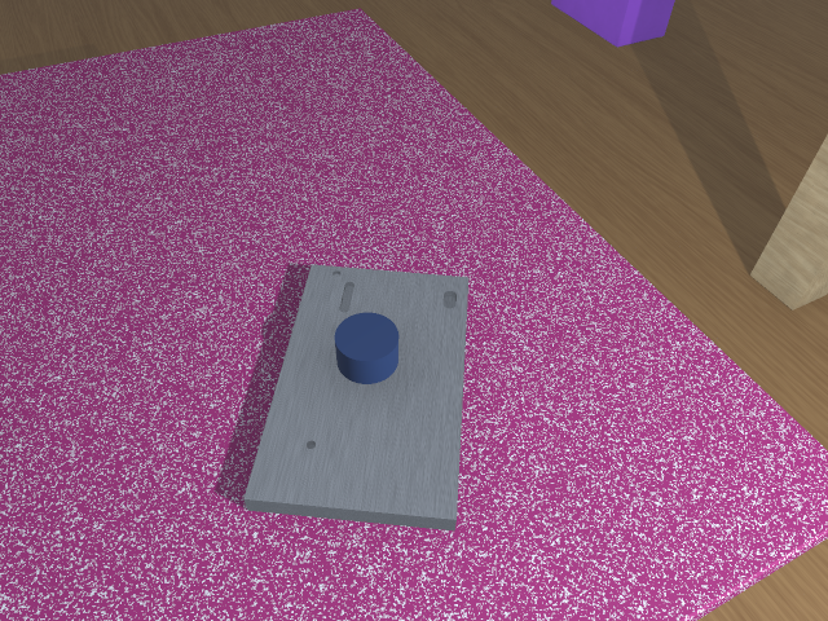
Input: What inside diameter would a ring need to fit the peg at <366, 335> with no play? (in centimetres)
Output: Approx. 4.6 centimeters.
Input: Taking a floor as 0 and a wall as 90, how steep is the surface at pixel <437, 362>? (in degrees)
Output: Approx. 0°.
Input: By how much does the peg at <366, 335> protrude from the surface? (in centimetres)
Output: Approx. 2.7 centimeters.
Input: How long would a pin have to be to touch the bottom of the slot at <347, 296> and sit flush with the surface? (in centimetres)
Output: Approx. 0.5 centimeters.
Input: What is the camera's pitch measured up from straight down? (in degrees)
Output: Approx. 43°.
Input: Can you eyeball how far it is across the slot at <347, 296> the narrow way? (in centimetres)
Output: Approx. 0.8 centimeters.
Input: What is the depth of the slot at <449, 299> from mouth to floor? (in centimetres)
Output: Approx. 0.6 centimeters.
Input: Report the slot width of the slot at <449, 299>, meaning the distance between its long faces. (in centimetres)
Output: Approx. 1.1 centimeters.
